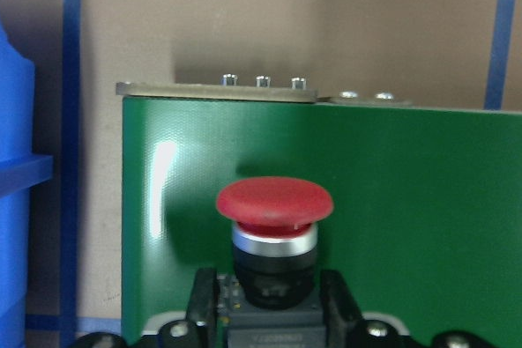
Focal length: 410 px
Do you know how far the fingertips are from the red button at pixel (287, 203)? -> Close to 45 mm.
